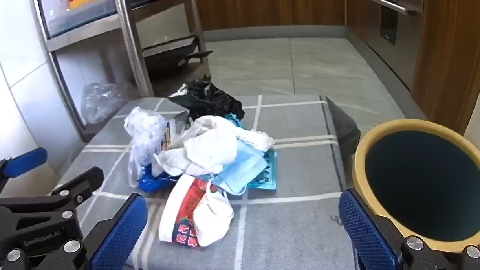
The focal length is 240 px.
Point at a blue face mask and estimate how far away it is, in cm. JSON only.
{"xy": [248, 164], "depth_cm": 31.0}
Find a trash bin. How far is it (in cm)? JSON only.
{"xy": [419, 175], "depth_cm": 37.1}
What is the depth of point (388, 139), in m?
0.354
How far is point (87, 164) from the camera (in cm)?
40.1
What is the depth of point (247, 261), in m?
0.237
